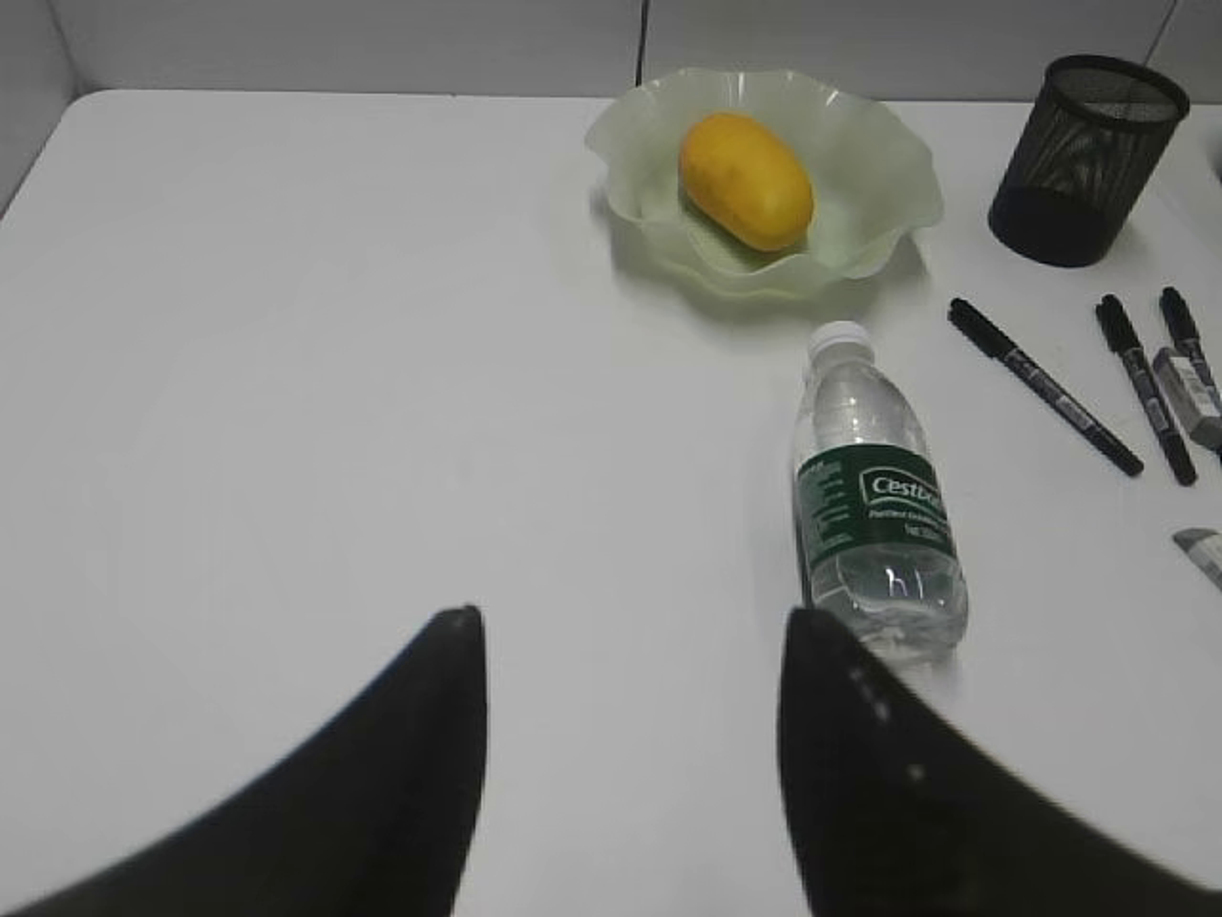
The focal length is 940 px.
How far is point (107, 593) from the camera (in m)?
0.389
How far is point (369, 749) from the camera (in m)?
0.083
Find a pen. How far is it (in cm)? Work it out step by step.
Position in the image: (965, 316)
Edges: (951, 305), (1139, 470)
Size in the image = sqrt((1139 - 951)**2 + (470 - 305)**2) = 250 px
Real size ~ 13.5 cm
Depth = focal length * real size / size in the image = 940 * 13.5 / 250 = 50.8 cm
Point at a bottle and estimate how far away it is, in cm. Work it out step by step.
Position in the image: (881, 562)
Edges: (798, 513), (934, 475)
Size in the image = sqrt((934 - 798)**2 + (513 - 475)**2) = 141 px
Real size ~ 5.9 cm
Depth = focal length * real size / size in the image = 940 * 5.9 / 141 = 39.3 cm
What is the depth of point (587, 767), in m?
0.353
